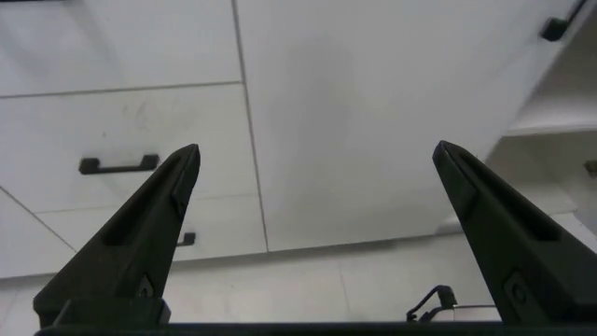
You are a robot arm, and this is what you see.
Out of point (340, 51) and point (576, 176), which one is the farther away?
Answer: point (576, 176)
How far away from the viewer does the drawers at (121, 121) sit? (in centimeters) Number only.
Answer: 38.0
Estimate depth: point (458, 92). (in centimeters) Number only.
Answer: 40.5
Need the camera-distance difference: point (39, 215) minus point (484, 234). (in centimeters) Number only.
Answer: 40.5
